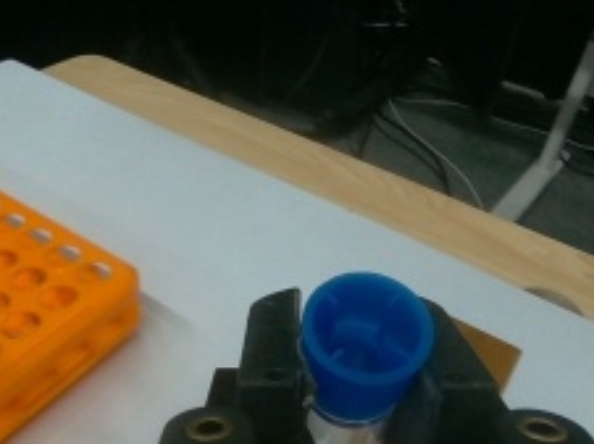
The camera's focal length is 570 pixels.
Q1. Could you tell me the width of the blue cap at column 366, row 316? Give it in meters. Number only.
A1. 0.017

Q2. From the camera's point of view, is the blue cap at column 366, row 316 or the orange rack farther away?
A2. orange rack

